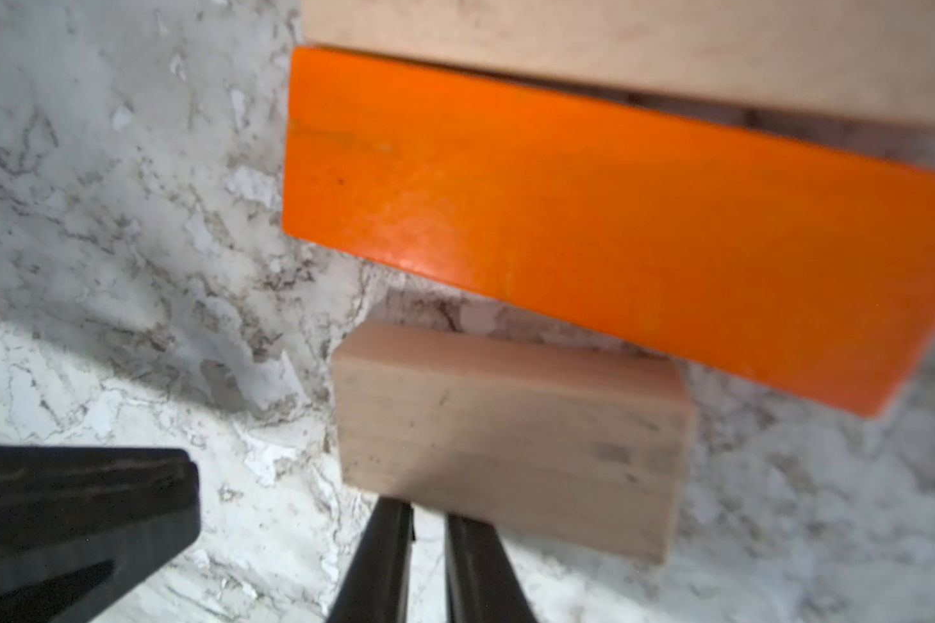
### How far are the fingers' ends from the small tan block at x=510, y=441 in inches?
1.4 inches

### Looking down from my wrist, is the orange bar at x=596, y=235 off to my left?
No

### Tell me whether the orange bar at x=596, y=235 is above or below the gripper axis in the wrist view, and how far. I need it in inches.
2.6 inches up

